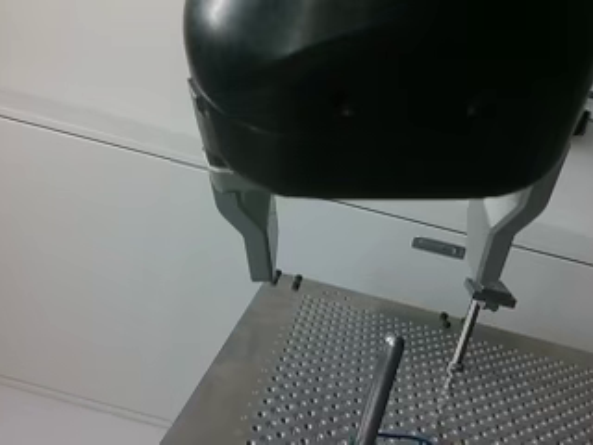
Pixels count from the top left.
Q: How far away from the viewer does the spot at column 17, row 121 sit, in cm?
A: roughly 130.1 centimeters
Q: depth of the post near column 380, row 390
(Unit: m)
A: roughly 0.303 meters
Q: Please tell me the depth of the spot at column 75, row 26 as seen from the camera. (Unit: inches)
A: roughly 58.1 inches
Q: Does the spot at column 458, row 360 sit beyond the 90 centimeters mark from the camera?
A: nope
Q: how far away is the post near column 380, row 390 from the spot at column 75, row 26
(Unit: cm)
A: roughly 144.2 centimeters
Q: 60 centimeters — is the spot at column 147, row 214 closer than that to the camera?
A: nope
